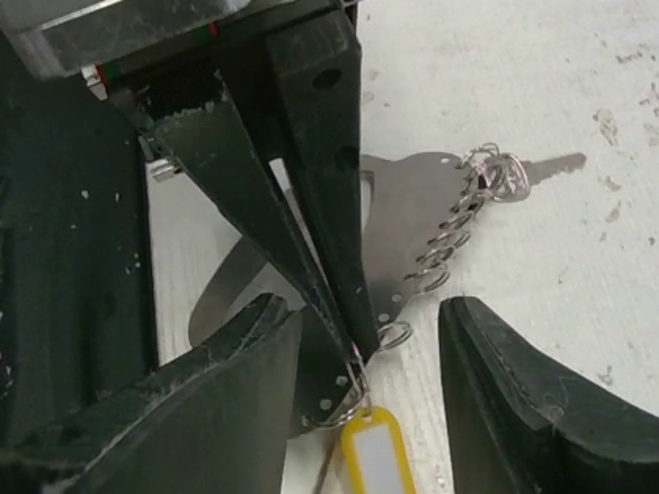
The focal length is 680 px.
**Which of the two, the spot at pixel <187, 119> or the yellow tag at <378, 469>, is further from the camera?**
The yellow tag at <378, 469> is the farther one.

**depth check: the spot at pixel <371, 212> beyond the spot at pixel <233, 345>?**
yes

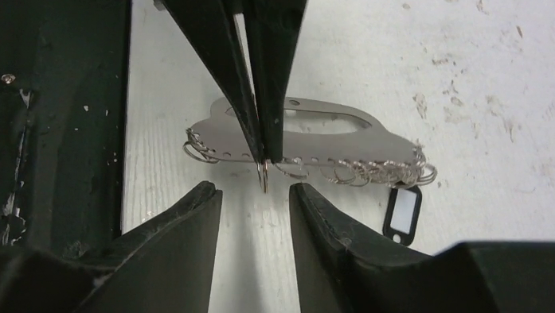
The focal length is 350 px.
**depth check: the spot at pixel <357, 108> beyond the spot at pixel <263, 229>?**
yes

